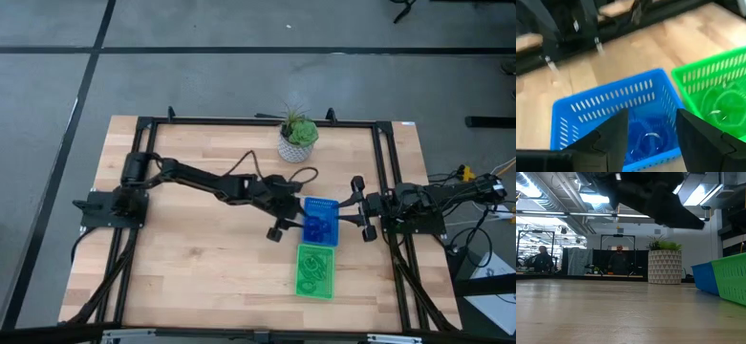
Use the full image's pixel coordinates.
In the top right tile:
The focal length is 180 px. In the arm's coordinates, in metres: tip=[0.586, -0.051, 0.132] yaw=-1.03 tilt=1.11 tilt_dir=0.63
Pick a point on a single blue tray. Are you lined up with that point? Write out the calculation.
Single blue tray: pixel (605, 100)
Going straight down, the gripper lands at: (660, 160)
Error right in the image ≈ -0.069 m
Error up in the image ≈ 0.094 m
Image right, in the arm's axes = (cos(yaw), sin(yaw)) = (cos(-1.03), sin(-1.03)) = (0.515, -0.857)
Image up, in the arm's axes = (-sin(yaw), cos(yaw)) = (0.857, 0.515)
Move = error right × image right + error up × image up = -0.069 × (0.515, -0.857) + 0.094 × (0.857, 0.515) = (0.045, 0.108) m
Goal = tip + move = (0.586, -0.051) + (0.045, 0.108) = (0.631, 0.057) m
Length of the move = √(0.045² + 0.108²) = 0.117 m
Lined up (within 0.02 m)? 0.117 ≥ 0.02, so no
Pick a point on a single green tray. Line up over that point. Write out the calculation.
Single green tray: pixel (721, 67)
Going straight down, the gripper lands at: (660, 160)
Error right in the image ≈ 0.095 m
Error up in the image ≈ 0.126 m
Image right, in the arm's axes = (cos(yaw), sin(yaw)) = (cos(-1.03), sin(-1.03)) = (0.515, -0.857)
Image up, in the arm's axes = (-sin(yaw), cos(yaw)) = (0.857, 0.515)
Move = error right × image right + error up × image up = 0.095 × (0.515, -0.857) + 0.126 × (0.857, 0.515) = (0.157, -0.017) m
Goal = tip + move = (0.586, -0.051) + (0.157, -0.017) = (0.743, -0.068) m
Length of the move = √(0.157² + (-0.017)²) = 0.158 m
Lined up before the move (within 0.02 m)? 0.158 ≥ 0.02, so no
